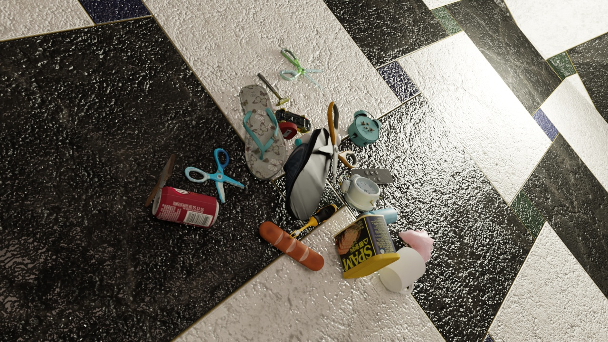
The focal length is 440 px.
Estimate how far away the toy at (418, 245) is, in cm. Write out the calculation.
Edges: (401, 231), (429, 259)
Real size across the view: about 10.4 cm
Apparent size = sqrt((429 - 401)^2 + (259 - 231)^2) = 40 px
Distance from the camera = focal length * real size / apparent size = 440 * 10.4 / 40 = 114.4 cm
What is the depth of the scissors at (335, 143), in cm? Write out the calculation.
Edges: (329, 103), (353, 167)
Real size across the view: about 17.5 cm
Apparent size = sqrt((353 - 329)^2 + (167 - 103)^2) = 68 px
Distance from the camera = focal length * real size / apparent size = 440 * 17.5 / 68 = 113.2 cm
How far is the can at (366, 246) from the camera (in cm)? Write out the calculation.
Edges: (339, 257), (391, 237)
Real size across the view: about 12.6 cm
Apparent size = sqrt((391 - 339)^2 + (257 - 237)^2) = 56 px
Distance from the camera = focal length * real size / apparent size = 440 * 12.6 / 56 = 99.0 cm
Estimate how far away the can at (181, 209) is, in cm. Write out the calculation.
Edges: (153, 200), (217, 215)
Real size across the view: about 12.6 cm
Apparent size = sqrt((217 - 153)^2 + (215 - 200)^2) = 66 px
Distance from the camera = focal length * real size / apparent size = 440 * 12.6 / 66 = 84.0 cm
